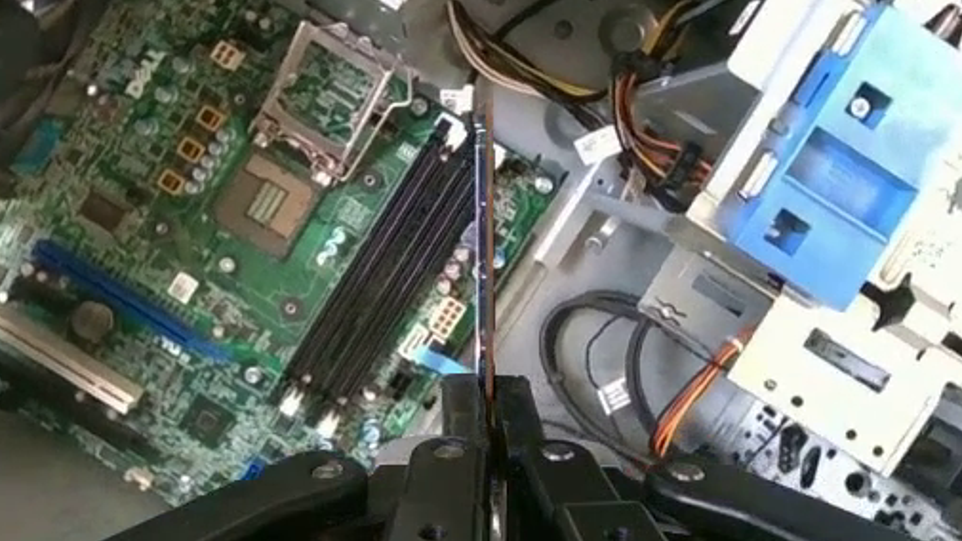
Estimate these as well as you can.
### State whether the motherboard at (210, 280) lies to the right or left of the blue bracket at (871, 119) as seen in the image.
left

### Against the blue bracket, is the motherboard at (210, 280) farther from or nearer to the camera? Reply farther or closer.
farther

### Ignoring horizontal offset, is the blue bracket down or up from the motherboard at (210, 280) in the frame?
up

### Is the blue bracket wider than a width of 0.8 inches? Reply YES or NO.
YES

